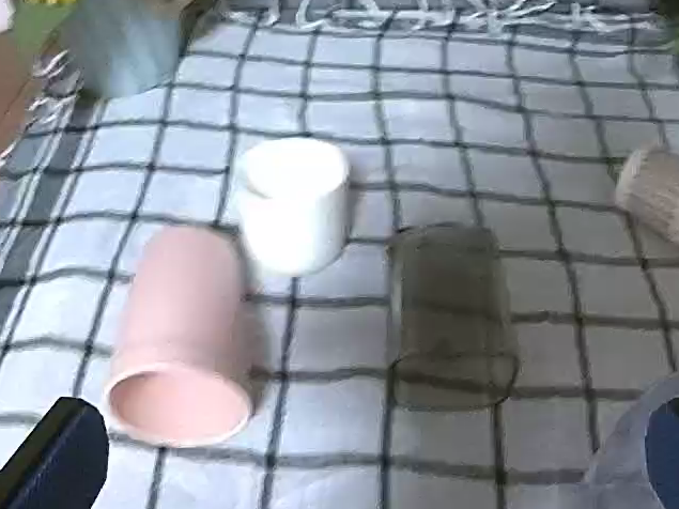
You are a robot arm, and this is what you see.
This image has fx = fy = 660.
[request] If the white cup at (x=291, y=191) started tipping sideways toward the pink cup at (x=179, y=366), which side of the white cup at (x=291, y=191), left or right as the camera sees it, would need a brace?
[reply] Left
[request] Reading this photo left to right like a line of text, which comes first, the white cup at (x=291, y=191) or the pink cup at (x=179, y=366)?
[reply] The pink cup
